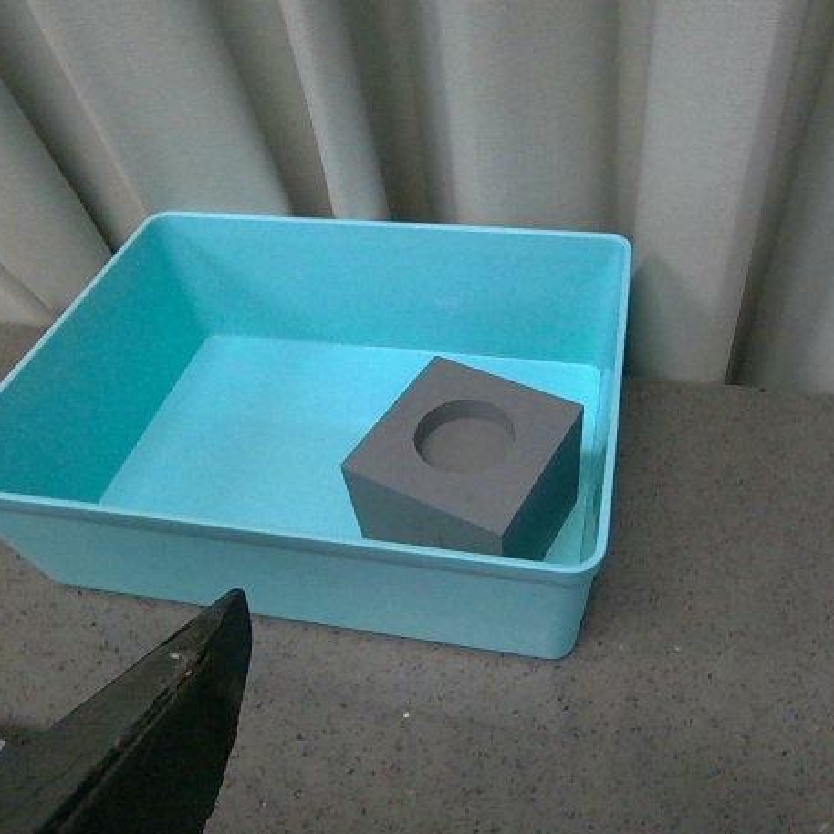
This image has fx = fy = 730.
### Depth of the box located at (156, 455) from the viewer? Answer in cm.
47.4

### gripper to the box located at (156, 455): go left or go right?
left

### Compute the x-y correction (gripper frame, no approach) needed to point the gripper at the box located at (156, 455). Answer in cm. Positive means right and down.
-21.8, 17.3

